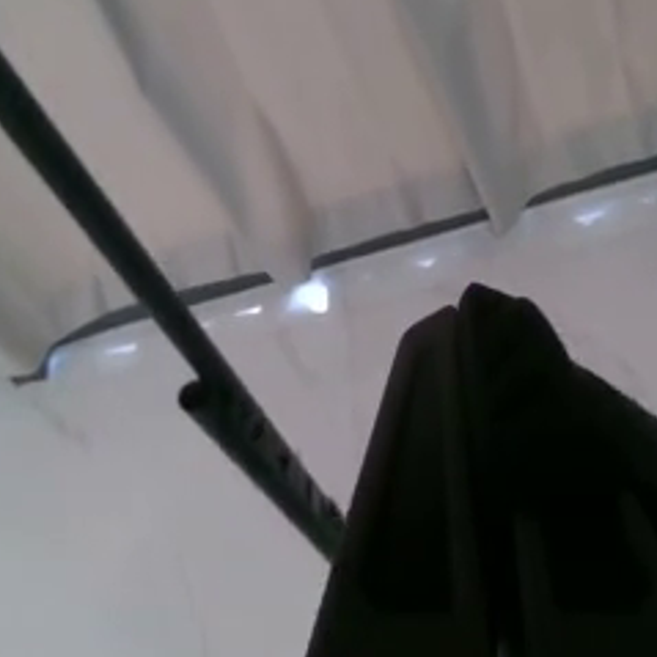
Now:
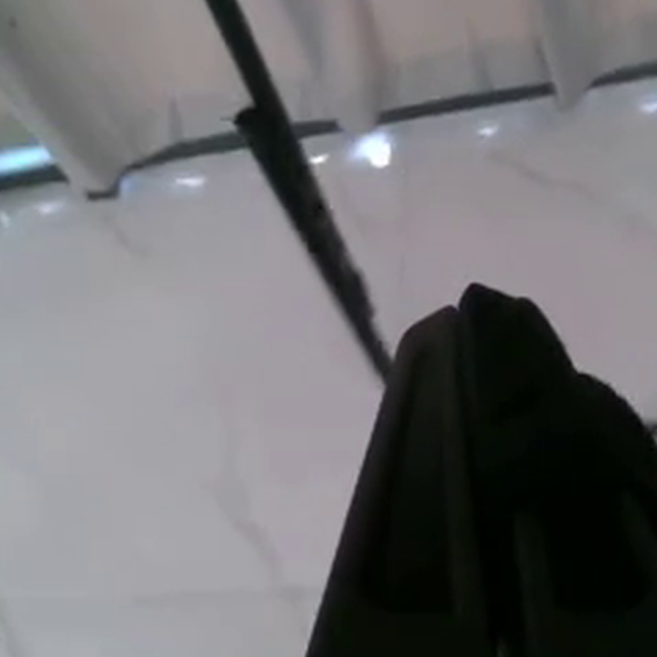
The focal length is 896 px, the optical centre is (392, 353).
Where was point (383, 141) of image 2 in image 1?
[320, 285]
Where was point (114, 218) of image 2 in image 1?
[43, 400]
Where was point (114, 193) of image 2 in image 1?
[41, 373]
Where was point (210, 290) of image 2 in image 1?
[157, 471]
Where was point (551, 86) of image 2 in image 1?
[484, 212]
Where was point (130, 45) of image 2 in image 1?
[41, 223]
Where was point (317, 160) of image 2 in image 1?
[253, 315]
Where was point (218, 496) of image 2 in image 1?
out of view
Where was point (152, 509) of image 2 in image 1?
out of view
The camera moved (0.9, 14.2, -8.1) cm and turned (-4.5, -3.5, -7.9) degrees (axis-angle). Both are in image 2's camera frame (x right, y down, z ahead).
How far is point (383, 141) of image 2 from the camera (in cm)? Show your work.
In image 1: (320, 285)
Lens distortion: small
With the camera's turn undone = (320, 285) rotated by (4.5, 3.5, 7.9) degrees = (389, 209)
Parallax in y = 209 - 141 = 68 px
Pixels from centre = 209 - 353 = -144 px
Depth = (focal length * move down - pixels from centre * move ahead) / parallax = (896 * 14.2 - (-144) * (-8.1)) / 68 = (12723.2 - 1166.4) / 68 = 11556.8 / 68 = 170.0 cm
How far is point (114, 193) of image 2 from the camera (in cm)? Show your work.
In image 1: (41, 373)
Lens distortion: small
With the camera's turn undone = (41, 373) rotated by (4.5, 3.5, 7.9) degrees = (107, 259)
Parallax in y = 259 - 193 = 66 px
Pixels from centre = 259 - 353 = -94 px
Depth = (focal length * move down - pixels from centre * move ahead) / parallax = (896 * 14.2 - (-94) * (-8.1)) / 66 = (12723.2 - 761.4) / 66 = 11961.8 / 66 = 181.2 cm
